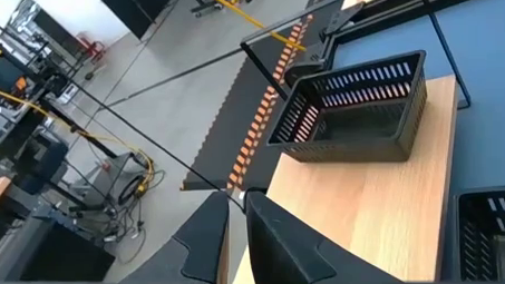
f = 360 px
- Planning a pinch grasp on the black basket located at (350, 116): how wide is it (cm)? Leave out the unit.
= 15.2
- Estimate the camera's range to the black basket located at (350, 116). I need it in cm. Leave out the unit.
= 43.5
